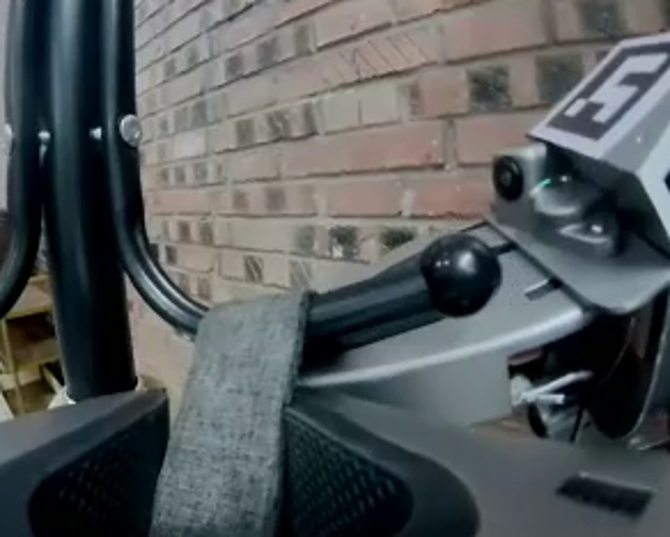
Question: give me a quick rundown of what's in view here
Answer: A grey fabric strap is looped over a black bar with a ball end, next to some upright black tubes. A grey device with a black and white marker on it sits at the right. There's a brick wall behind it all.

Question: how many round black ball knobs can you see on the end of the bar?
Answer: one

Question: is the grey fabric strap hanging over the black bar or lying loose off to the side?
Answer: hanging over the bar

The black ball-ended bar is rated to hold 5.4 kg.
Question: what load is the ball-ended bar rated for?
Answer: It's rated for 5.4 kg.

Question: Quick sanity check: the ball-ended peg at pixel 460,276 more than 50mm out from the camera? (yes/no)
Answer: yes

